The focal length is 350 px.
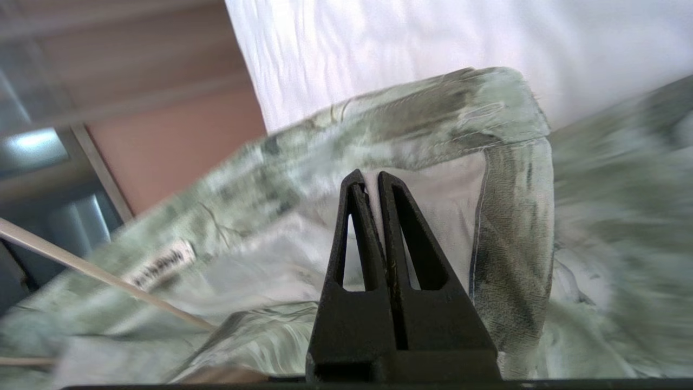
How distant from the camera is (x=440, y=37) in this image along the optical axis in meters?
0.24

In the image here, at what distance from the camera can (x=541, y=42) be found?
0.567 ft

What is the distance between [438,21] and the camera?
234 mm

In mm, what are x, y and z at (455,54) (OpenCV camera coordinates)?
(71, -94, 230)

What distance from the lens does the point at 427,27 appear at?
24.7 centimetres

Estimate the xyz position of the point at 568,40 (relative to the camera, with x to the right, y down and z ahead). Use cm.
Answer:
(10.3, -7.3, 16.1)

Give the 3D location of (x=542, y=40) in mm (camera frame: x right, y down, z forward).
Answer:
(98, -78, 173)

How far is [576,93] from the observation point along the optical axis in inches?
6.51

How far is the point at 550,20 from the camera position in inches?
6.56

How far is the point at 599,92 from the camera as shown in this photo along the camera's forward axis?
0.16 meters

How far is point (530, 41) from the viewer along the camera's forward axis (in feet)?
0.58

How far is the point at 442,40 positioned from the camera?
0.777ft
